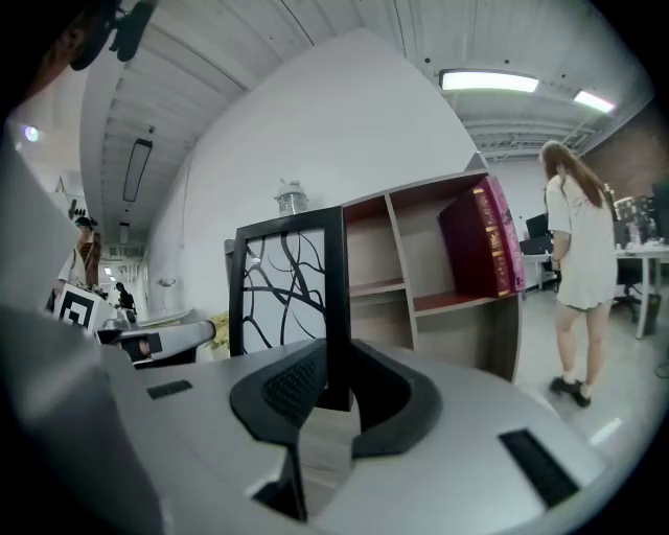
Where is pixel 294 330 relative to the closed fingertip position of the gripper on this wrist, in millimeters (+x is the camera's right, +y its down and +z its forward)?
(-29, 2, 17)

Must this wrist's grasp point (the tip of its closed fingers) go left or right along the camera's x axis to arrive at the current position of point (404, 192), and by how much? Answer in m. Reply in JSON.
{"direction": "right", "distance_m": 0.165}

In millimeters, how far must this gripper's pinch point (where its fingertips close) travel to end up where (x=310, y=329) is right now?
20

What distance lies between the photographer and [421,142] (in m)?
0.41

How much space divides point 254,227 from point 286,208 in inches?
13.66

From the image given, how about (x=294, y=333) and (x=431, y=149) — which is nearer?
(x=294, y=333)

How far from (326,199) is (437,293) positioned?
1.540ft

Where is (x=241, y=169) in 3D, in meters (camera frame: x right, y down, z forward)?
(-0.537, -0.538, 0.734)

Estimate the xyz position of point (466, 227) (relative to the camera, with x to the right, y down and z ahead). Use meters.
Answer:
(0.293, -0.085, 0.293)

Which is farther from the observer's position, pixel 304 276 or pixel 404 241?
pixel 404 241

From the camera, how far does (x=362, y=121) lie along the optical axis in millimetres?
479

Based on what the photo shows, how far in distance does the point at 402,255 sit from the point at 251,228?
28.8 cm

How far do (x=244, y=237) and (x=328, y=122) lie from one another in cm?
69.5

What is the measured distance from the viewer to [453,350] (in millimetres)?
385

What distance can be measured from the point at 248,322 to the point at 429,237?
464mm

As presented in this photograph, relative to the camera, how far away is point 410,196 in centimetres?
36.0

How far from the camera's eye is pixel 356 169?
491 millimetres

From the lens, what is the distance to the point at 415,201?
0.39 m

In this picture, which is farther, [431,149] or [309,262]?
[431,149]

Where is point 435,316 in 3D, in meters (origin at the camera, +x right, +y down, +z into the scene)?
(0.290, 0.151, 0.411)

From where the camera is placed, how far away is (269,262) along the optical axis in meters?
0.14

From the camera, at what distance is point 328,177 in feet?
1.74

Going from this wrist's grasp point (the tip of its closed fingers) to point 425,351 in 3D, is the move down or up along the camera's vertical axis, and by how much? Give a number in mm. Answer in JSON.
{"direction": "down", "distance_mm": 216}

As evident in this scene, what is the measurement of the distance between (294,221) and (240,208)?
786 mm

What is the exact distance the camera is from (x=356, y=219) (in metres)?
0.48

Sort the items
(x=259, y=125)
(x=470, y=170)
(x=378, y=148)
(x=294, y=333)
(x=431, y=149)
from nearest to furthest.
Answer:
1. (x=294, y=333)
2. (x=470, y=170)
3. (x=431, y=149)
4. (x=378, y=148)
5. (x=259, y=125)

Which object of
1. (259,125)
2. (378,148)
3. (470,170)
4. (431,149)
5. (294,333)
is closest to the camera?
(294,333)
